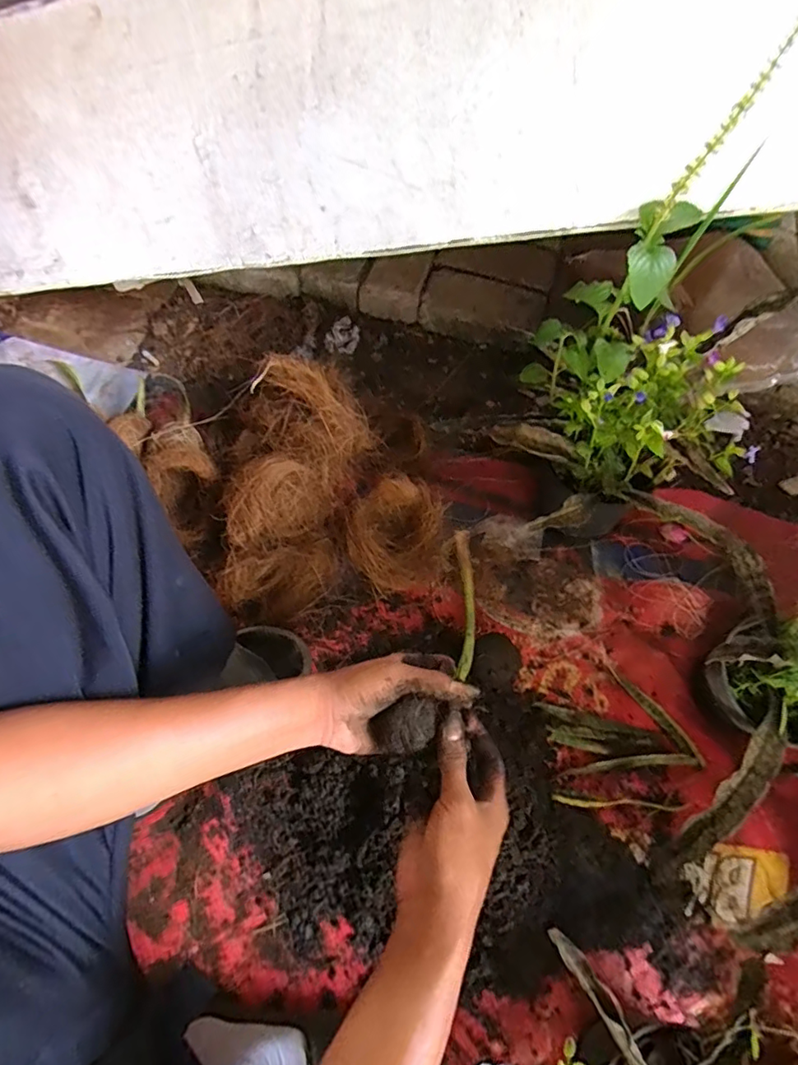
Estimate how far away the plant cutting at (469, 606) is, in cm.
42.8
